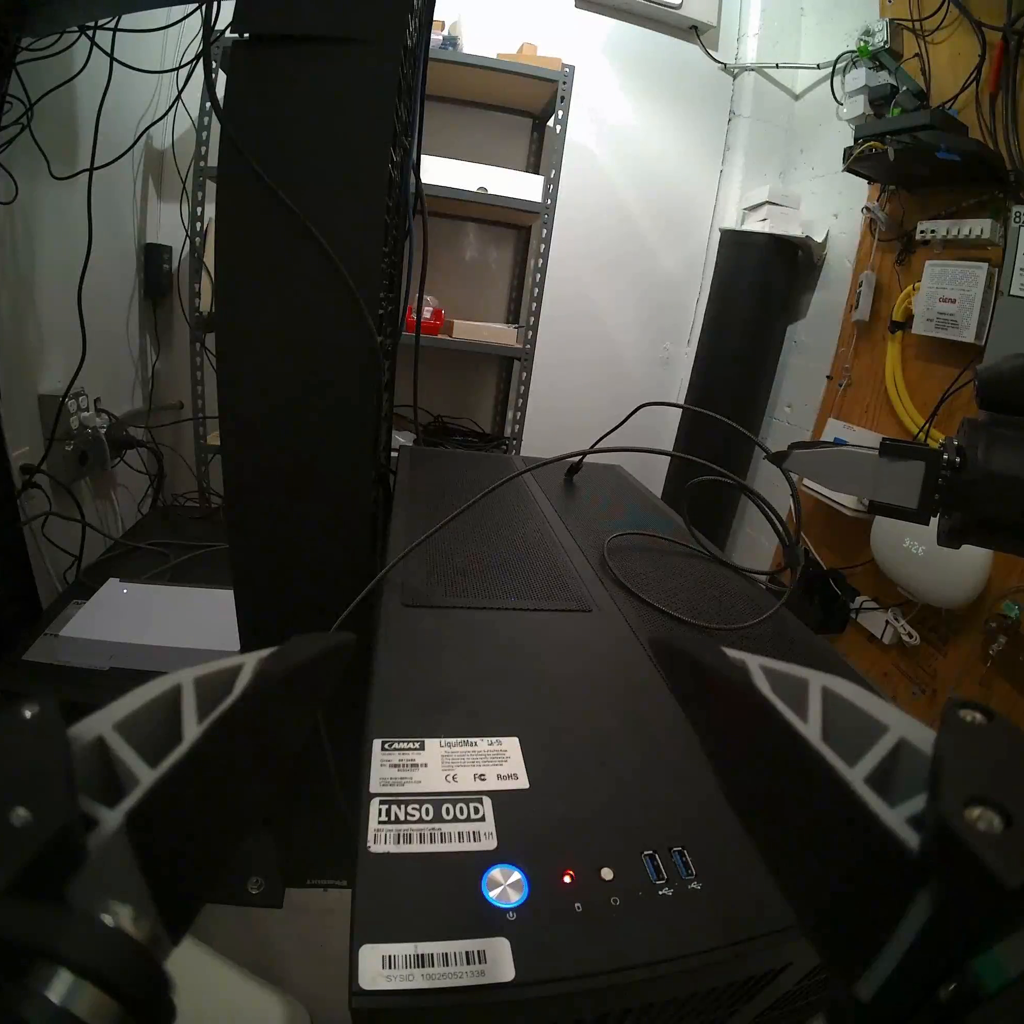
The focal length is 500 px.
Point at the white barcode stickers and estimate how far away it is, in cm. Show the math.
Pixel: (448, 763)
Opposite edges: (371, 766), (524, 763)
Size in pixels = sqrt((524 - 371)**2 + (766 - 763)**2) = 153 px
Actual size ~ 7.0 cm
Distance from the camera = focal length * actual size / size in pixels = 500 * 7.0 / 153 = 22.9 cm
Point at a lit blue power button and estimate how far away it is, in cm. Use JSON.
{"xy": [504, 886], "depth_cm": 17.2}
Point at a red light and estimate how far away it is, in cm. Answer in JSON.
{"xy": [567, 876], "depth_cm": 17.8}
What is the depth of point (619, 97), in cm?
144.2
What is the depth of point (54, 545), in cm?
97.1
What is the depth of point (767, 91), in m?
1.42
